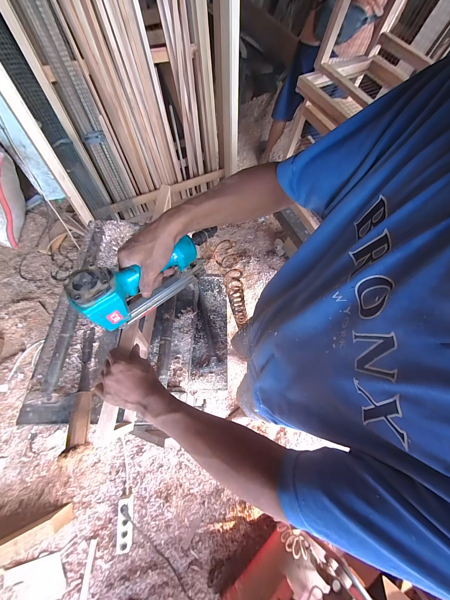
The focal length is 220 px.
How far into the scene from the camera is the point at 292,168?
11.77 inches

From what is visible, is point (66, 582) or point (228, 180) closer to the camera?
point (228, 180)

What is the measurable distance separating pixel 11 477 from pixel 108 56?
2.265 m

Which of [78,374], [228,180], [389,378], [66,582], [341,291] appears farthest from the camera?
[66,582]

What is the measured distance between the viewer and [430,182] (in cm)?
18.4

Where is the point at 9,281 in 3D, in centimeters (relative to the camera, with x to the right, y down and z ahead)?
(-158.8, -13.4, 159.7)

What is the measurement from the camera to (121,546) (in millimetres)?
1024

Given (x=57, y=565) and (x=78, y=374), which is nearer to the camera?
(x=78, y=374)

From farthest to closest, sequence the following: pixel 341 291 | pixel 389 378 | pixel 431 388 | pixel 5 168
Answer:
pixel 5 168 → pixel 341 291 → pixel 389 378 → pixel 431 388

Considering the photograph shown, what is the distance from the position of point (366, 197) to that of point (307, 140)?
50.21 inches

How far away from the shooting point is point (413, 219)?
0.192 m

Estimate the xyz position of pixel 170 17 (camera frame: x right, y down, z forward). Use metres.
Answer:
(-0.310, -1.598, 1.226)

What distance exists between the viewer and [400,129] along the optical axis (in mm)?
207

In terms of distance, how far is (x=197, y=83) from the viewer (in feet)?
4.917

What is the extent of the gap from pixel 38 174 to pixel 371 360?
8.378 ft

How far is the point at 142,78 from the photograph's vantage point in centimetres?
128.6

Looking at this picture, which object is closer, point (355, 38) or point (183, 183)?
point (355, 38)

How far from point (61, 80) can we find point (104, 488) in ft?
6.982

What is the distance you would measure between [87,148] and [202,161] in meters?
0.887

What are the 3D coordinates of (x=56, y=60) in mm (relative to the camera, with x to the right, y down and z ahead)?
(-838, -1191, 1075)

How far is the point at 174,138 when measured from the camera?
1.692 m

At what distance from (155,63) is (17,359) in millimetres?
1960

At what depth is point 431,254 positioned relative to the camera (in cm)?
17.0
